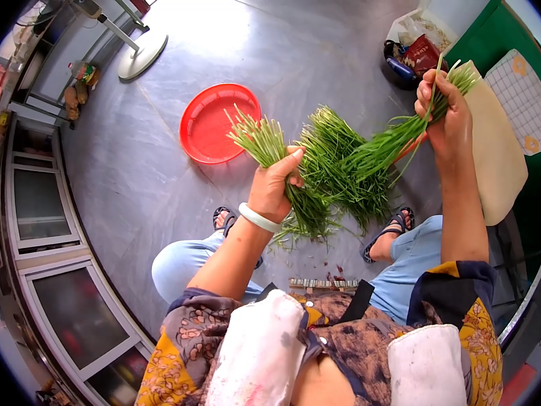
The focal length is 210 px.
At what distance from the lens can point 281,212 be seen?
0.329 metres

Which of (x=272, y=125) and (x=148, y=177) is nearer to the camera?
(x=272, y=125)

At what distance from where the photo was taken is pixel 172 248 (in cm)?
35.3

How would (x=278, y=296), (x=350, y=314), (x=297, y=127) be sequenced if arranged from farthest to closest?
(x=297, y=127), (x=350, y=314), (x=278, y=296)

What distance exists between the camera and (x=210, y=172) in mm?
799

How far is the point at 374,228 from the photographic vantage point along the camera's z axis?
71.3 centimetres

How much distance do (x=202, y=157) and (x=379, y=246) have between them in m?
0.735

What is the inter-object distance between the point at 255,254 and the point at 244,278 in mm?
46

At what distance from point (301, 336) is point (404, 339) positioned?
5.04 inches

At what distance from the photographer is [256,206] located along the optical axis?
307mm

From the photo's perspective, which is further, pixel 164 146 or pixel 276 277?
pixel 164 146

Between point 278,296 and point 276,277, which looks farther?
point 276,277

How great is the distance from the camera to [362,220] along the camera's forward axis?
27.71 inches

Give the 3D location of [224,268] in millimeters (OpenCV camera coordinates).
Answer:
(-69, 97, 294)

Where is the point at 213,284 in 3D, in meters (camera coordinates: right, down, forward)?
(-0.086, 0.123, 0.289)

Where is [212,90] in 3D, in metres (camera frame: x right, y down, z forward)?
(-0.251, -0.480, 0.772)

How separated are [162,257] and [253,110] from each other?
24.90 inches

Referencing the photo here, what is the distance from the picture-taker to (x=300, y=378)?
16.7 centimetres

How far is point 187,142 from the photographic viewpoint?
79.3 centimetres

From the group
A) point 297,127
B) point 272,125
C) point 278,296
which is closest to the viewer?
point 278,296

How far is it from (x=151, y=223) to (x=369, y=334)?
953 millimetres

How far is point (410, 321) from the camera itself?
0.853 ft

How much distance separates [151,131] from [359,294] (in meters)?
1.067
